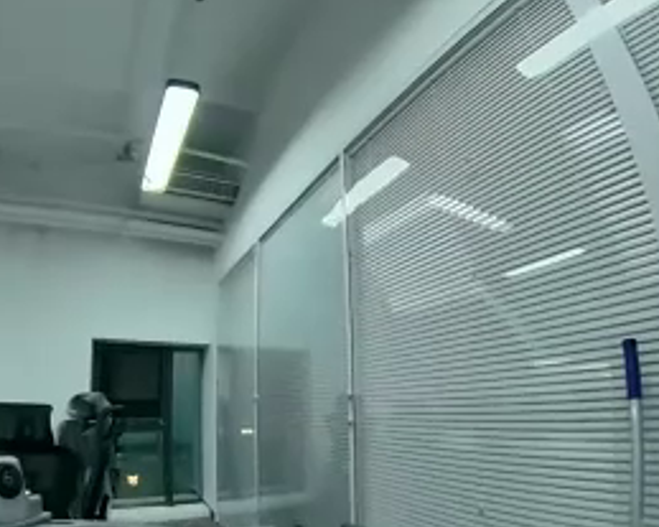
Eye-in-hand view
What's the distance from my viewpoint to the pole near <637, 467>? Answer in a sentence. That's 0.61 metres.
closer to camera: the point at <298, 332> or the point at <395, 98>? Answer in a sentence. Pretty sure it's the point at <395, 98>.
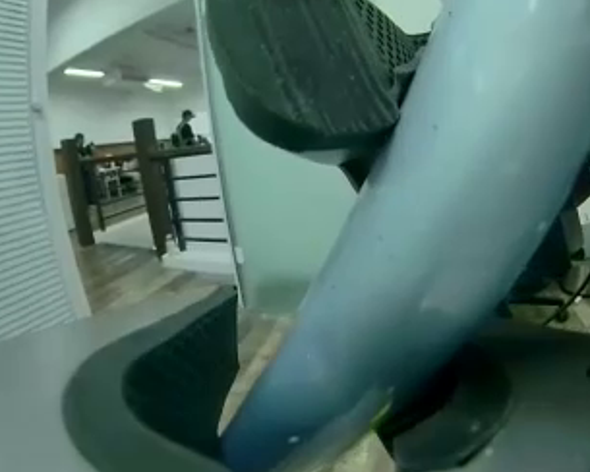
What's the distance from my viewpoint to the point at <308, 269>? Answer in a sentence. That's 1.59 metres.
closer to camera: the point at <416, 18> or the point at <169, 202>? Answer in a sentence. Pretty sure it's the point at <416, 18>.
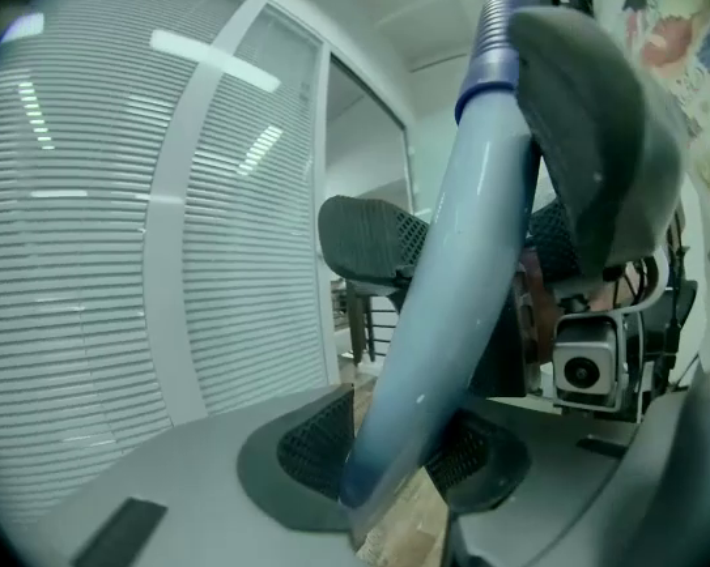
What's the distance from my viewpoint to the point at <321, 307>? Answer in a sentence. That's 0.68 metres.
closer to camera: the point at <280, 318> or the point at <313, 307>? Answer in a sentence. Pretty sure it's the point at <280, 318>.
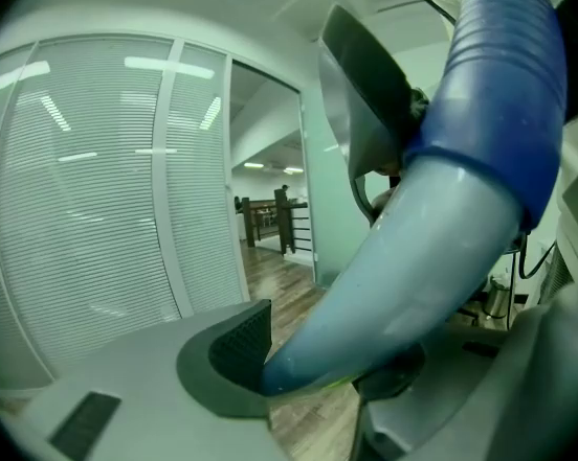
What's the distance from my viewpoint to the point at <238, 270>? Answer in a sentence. That's 1.20 metres.
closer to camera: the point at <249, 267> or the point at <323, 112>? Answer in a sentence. Pretty sure it's the point at <323, 112>.
